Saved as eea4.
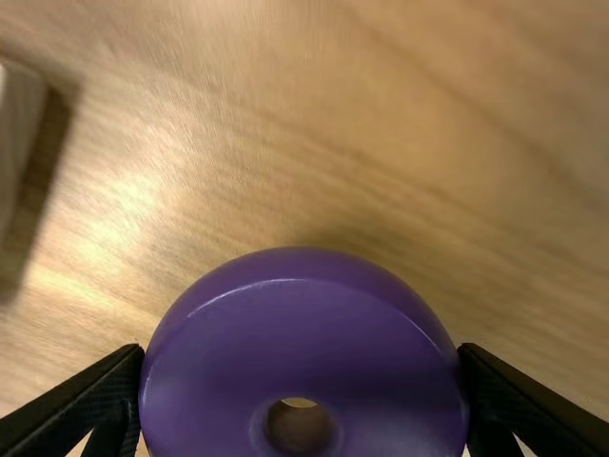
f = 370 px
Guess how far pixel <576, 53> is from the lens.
0.105 meters
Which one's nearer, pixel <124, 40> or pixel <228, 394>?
pixel <228, 394>
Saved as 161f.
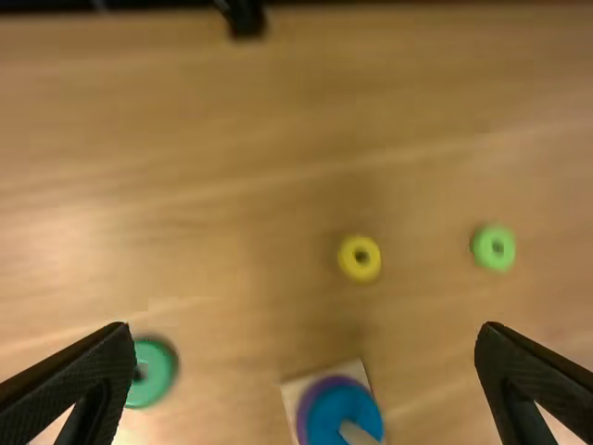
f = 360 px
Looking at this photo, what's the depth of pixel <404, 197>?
0.444 meters
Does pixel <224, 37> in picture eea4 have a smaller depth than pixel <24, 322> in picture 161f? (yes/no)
yes
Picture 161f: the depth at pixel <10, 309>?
0.320 meters
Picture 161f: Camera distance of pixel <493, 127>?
0.510 meters
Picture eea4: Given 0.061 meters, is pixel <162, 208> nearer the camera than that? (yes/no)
no
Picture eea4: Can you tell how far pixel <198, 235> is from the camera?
0.121 meters
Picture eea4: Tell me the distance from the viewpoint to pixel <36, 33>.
0.112 meters
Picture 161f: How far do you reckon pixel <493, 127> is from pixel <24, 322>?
0.597 meters
